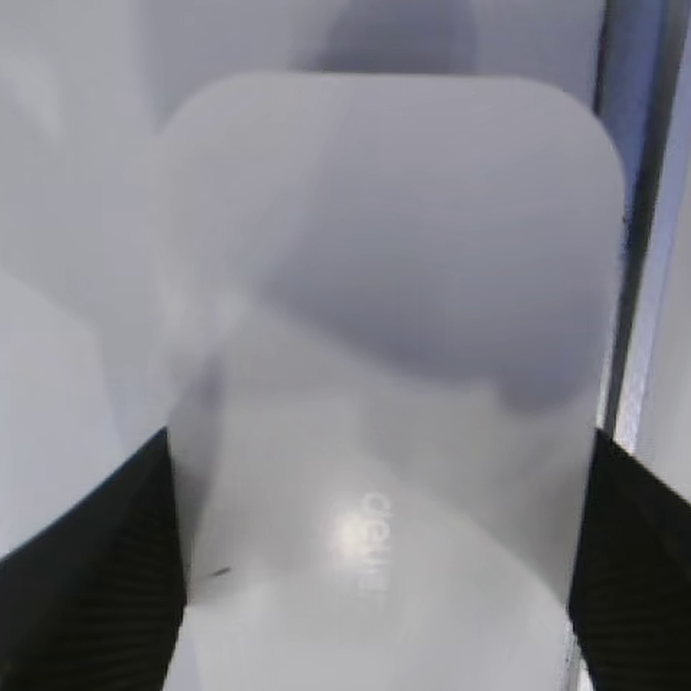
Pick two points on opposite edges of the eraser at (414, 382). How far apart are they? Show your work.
Actual size ≈ 5.8 cm
Edges: (179, 382), (599, 382)
Size in pixels = 599 − 179 = 420 px
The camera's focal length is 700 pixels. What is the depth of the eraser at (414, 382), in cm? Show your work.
Depth = focal length × actual size / size in pixels = 700 × 5.8 / 420 = 9.7 cm
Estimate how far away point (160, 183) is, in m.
0.093
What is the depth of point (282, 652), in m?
0.117
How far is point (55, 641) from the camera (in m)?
0.066
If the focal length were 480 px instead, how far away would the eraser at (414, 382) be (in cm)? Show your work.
Depth = focal length × actual size / size in pixels = 480 × 5.8 / 420 = 6.6 cm
